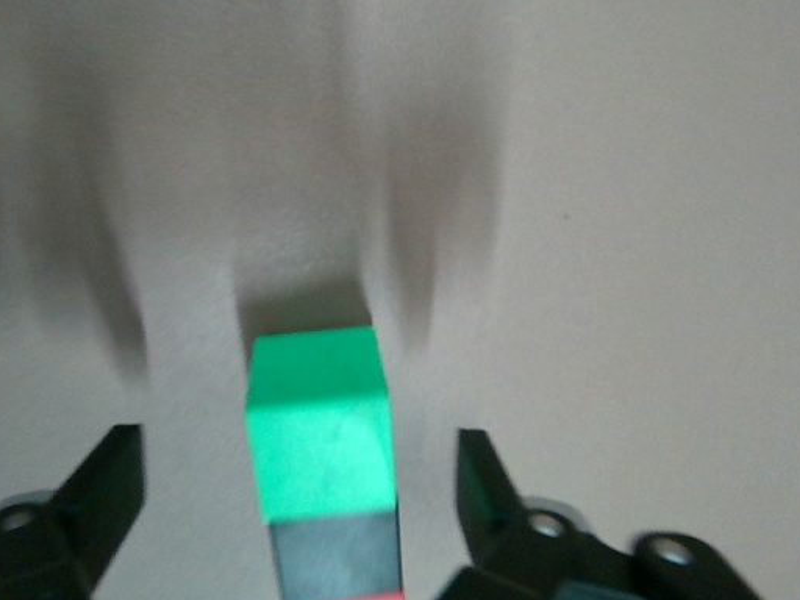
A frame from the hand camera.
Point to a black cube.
335,555

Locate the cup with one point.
I can't see the cup here.

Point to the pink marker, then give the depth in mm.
The camera can't see the pink marker from here.

